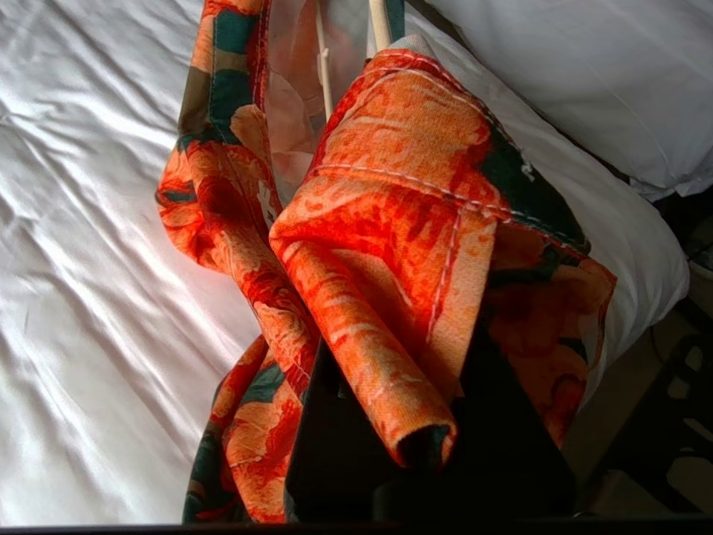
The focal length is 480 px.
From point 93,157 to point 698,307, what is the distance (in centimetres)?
143.3

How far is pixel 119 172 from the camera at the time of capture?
0.477 metres

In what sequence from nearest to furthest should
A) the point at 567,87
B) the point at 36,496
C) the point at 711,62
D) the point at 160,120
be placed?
the point at 36,496, the point at 160,120, the point at 711,62, the point at 567,87

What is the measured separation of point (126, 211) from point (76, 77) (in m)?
0.192

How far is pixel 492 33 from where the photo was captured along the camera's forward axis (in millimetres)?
1180

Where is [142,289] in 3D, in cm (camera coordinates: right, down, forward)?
(-19.1, 2.0, 42.1)

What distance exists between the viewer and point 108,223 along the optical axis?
44.6 cm

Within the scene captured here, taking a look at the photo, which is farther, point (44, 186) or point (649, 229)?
point (649, 229)

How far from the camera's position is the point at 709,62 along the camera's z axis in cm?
91.6

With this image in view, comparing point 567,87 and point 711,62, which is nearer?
point 711,62

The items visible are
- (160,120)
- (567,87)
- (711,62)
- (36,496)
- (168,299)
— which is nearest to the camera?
(36,496)

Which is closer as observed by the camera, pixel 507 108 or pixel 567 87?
pixel 507 108

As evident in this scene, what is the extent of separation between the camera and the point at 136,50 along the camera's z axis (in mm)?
563

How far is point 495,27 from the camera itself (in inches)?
46.05

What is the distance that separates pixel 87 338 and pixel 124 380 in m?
0.050

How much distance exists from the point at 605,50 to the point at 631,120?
0.159 metres

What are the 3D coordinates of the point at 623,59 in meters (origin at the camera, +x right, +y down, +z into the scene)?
(0.550, -0.428, 0.996)

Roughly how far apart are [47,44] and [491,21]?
98.9cm

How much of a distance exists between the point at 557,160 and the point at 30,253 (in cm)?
59.6

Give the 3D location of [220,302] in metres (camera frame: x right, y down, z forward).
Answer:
(-0.124, 0.032, 0.431)

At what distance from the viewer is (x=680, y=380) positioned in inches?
19.86

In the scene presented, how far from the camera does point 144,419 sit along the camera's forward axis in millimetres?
367

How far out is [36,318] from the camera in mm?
390
